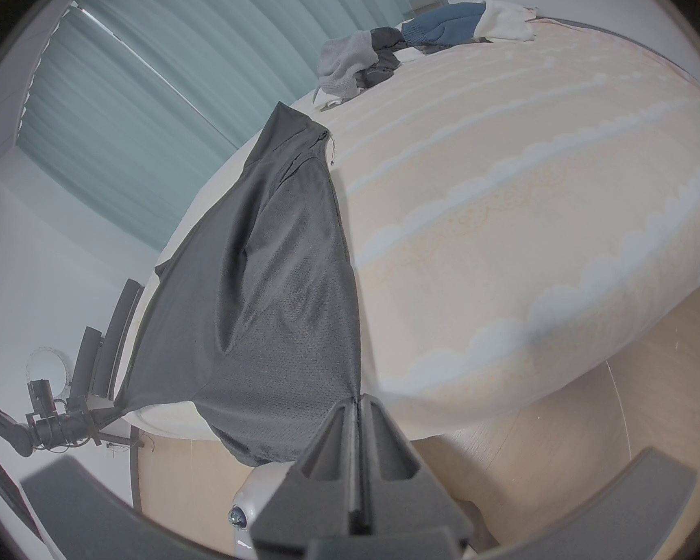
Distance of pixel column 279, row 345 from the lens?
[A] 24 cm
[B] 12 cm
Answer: B
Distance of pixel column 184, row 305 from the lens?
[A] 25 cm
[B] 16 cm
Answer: A
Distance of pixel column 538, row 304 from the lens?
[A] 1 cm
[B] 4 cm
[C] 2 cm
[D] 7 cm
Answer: D
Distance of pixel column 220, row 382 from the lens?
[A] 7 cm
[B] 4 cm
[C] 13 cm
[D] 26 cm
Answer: C
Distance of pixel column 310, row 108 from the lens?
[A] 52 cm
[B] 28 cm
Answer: A
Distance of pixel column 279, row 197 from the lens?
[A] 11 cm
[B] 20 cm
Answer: B
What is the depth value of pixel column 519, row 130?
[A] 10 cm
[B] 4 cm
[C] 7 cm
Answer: A
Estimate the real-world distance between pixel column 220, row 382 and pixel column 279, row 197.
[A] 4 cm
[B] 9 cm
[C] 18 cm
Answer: C
